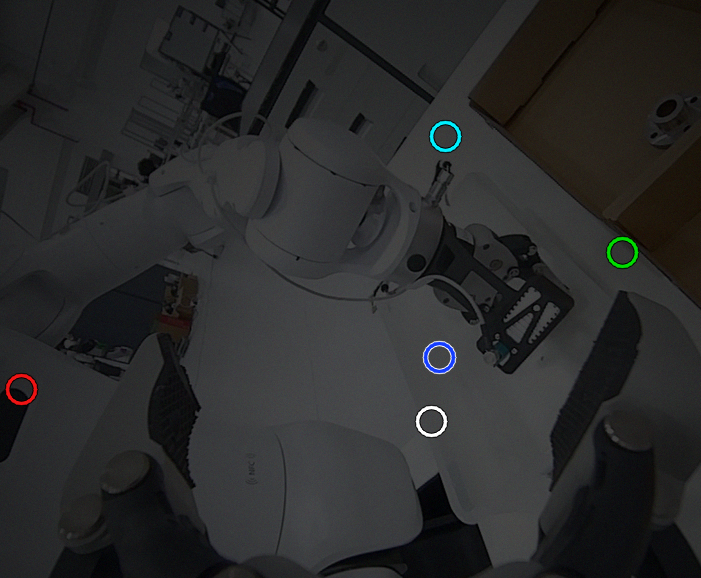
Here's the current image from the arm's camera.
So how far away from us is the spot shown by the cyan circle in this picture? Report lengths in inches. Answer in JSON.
{"estimate_in": 28.5}
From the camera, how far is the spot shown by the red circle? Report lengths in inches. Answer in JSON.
{"estimate_in": 15.7}
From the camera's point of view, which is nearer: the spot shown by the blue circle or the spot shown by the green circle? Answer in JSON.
{"estimate": "spot shown by the green circle"}
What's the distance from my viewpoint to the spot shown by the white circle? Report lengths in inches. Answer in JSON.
{"estimate_in": 16.4}
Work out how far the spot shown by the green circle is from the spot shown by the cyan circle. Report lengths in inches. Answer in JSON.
{"estimate_in": 16.6}
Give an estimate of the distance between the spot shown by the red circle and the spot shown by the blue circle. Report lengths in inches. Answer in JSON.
{"estimate_in": 16.9}
